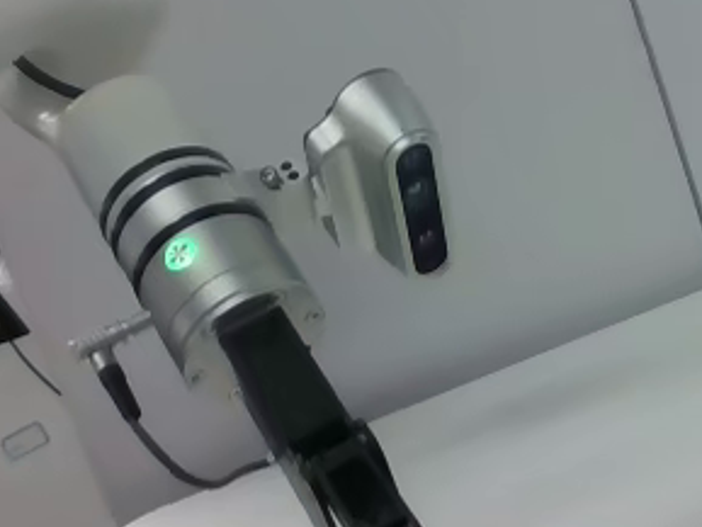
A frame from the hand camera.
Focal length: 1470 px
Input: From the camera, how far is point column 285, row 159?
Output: approximately 86.3 cm
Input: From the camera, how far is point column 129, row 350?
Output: approximately 87.6 cm
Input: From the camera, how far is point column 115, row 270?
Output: approximately 86.2 cm
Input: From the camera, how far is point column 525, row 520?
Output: approximately 66.4 cm
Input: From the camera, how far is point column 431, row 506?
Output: approximately 72.2 cm
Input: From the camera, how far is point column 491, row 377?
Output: approximately 88.5 cm
